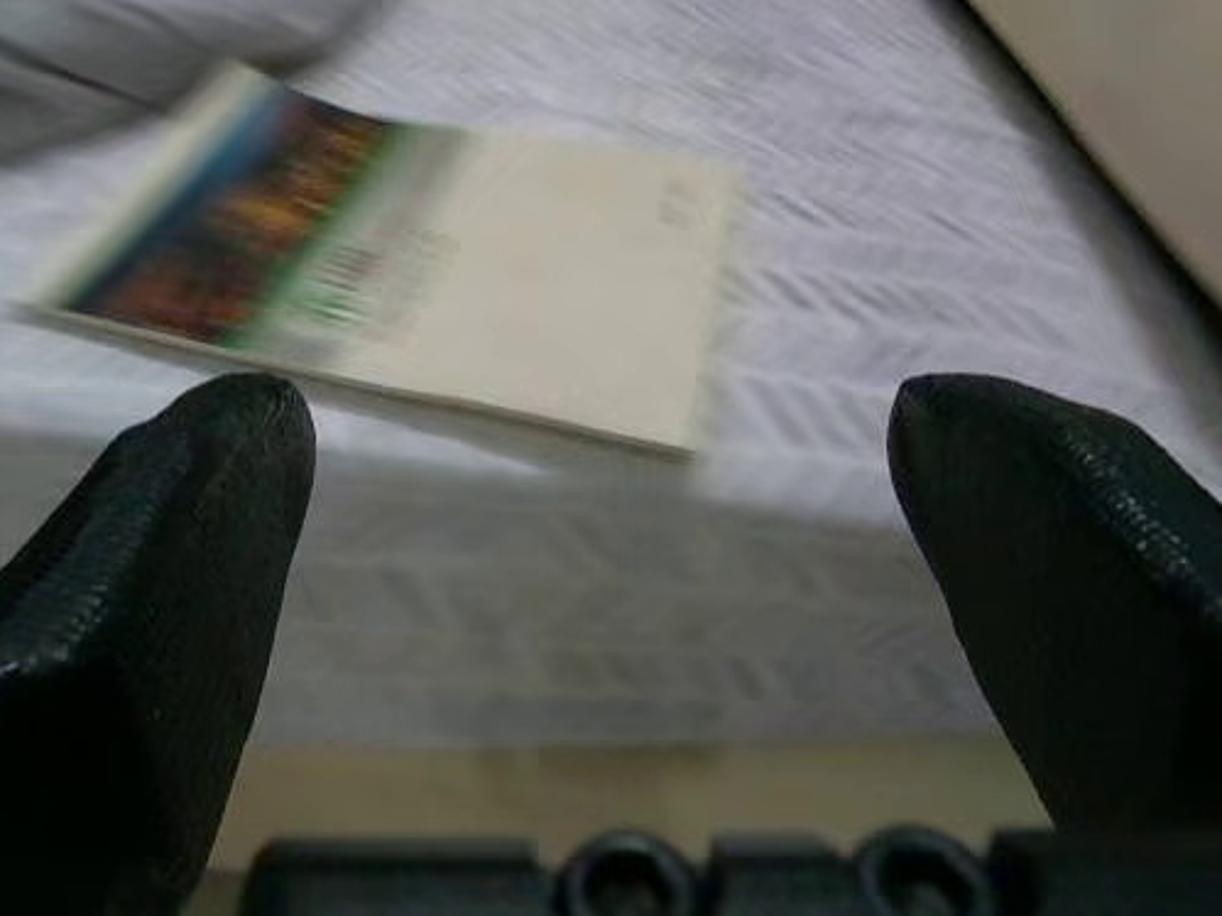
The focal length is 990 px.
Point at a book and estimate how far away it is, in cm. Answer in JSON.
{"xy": [417, 263], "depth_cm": 44.8}
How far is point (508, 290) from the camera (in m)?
0.439
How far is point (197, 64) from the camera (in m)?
0.533
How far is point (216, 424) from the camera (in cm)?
8.3
